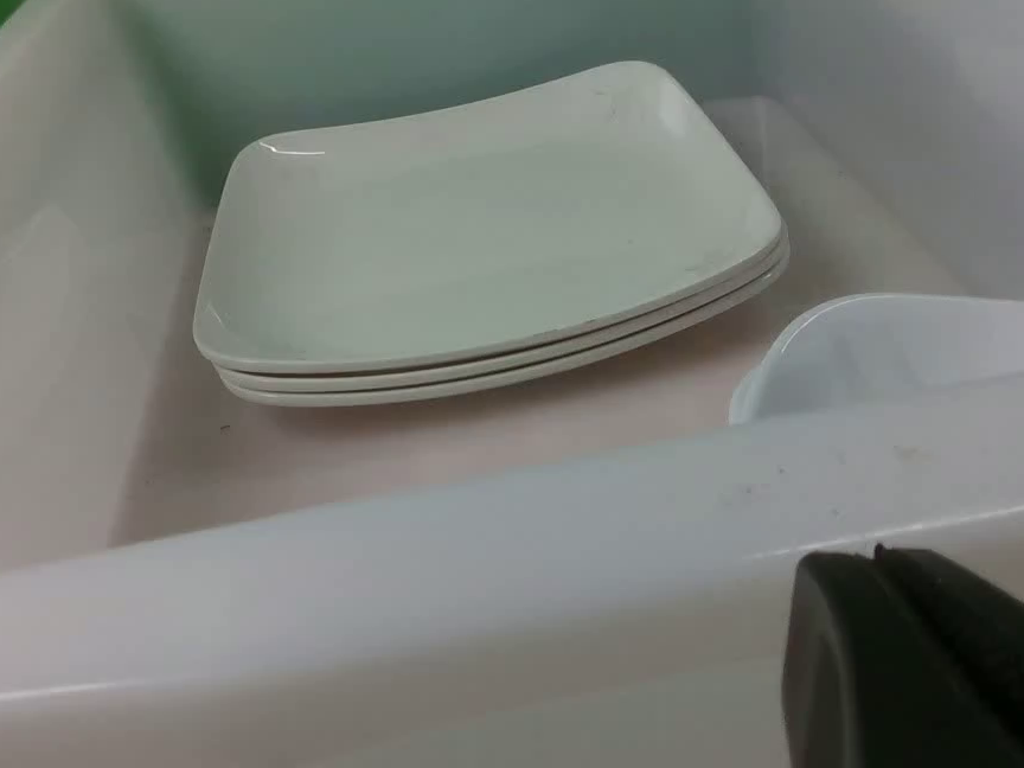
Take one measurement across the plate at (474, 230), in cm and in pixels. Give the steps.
Physical size ≈ 22.5 cm
Edges: (200, 284), (745, 169)
Size in the image = √((745 − 200)² + (284 − 169)²) = 557 px
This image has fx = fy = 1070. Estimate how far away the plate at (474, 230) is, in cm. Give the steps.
Distance = focal length × physical size / size in the image = 1070 × 22.5 / 557 = 43.2 cm
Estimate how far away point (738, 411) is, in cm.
29.2
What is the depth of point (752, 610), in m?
0.13
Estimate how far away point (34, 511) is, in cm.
34.1
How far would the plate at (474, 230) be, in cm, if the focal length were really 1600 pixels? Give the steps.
Distance = focal length × physical size / size in the image = 1600 × 22.5 / 557 = 64.6 cm
